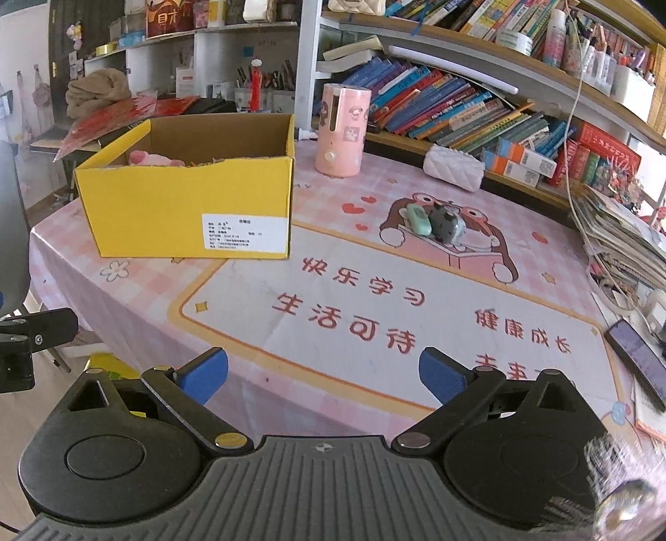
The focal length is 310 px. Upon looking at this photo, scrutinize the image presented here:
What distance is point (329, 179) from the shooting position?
20.84 inches

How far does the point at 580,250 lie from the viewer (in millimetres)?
470

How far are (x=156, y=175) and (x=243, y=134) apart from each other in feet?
0.72

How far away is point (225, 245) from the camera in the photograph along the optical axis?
0.32 m

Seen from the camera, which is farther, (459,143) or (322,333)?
(459,143)

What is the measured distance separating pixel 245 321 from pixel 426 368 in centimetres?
18.9

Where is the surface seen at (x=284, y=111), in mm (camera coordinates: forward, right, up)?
(854, -115, 508)

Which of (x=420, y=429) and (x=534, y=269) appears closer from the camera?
(x=420, y=429)

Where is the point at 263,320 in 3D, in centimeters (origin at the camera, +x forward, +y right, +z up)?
(27.6, -5.3, -3.9)

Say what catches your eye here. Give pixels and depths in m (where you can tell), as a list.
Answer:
- toy (150, 159)
- phone (637, 354)
- bookshelf (479, 108): 0.587 m
- pink cylindrical appliance (344, 129): 0.481 m
- white quilted pouch (454, 167): 0.553 m

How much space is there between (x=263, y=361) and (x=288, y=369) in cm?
2.2

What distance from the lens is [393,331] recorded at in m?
0.28

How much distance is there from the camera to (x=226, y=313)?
0.28 meters

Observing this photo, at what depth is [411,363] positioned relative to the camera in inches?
10.08

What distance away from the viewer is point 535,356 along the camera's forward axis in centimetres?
26.8

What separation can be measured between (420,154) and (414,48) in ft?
0.96

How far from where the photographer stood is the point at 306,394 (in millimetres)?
225

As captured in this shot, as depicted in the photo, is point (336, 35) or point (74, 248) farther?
point (336, 35)
